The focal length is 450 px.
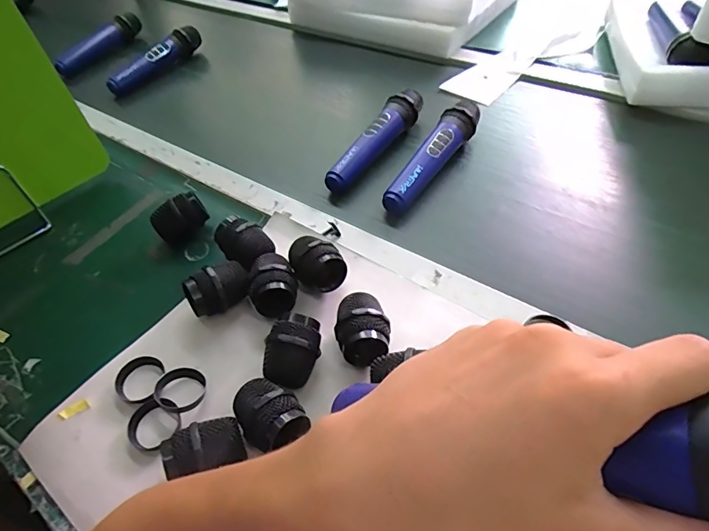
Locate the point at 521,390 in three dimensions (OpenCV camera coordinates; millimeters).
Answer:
(51, 39, 139)

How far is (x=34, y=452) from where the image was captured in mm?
379

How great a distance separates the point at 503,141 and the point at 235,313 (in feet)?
1.406

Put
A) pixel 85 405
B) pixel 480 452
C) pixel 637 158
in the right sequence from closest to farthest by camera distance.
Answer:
1. pixel 480 452
2. pixel 85 405
3. pixel 637 158

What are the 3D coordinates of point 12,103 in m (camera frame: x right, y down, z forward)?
(-0.394, -0.186, 0.500)

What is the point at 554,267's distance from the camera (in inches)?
20.18

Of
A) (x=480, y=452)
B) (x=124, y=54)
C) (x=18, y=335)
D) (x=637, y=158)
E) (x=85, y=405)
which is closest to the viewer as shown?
(x=480, y=452)

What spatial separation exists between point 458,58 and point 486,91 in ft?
0.404

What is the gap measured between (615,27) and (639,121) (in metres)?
0.181

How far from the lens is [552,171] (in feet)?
1.924

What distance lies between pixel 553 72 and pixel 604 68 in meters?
0.093

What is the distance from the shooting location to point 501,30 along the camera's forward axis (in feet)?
2.974

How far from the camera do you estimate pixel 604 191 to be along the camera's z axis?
1.811 ft

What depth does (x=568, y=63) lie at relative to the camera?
0.735m

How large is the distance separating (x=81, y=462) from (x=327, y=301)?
256 mm

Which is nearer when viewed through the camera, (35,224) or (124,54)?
(35,224)

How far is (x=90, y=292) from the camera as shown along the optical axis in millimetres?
502

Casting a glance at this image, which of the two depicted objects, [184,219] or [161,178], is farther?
[161,178]

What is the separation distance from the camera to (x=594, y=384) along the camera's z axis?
0.433 feet

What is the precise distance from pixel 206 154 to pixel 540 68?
67.8cm

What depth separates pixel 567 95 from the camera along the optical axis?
2.223 feet

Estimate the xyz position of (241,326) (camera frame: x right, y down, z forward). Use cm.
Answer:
(-11.5, 6.2, 44.6)

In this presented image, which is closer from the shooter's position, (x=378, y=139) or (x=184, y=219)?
(x=184, y=219)
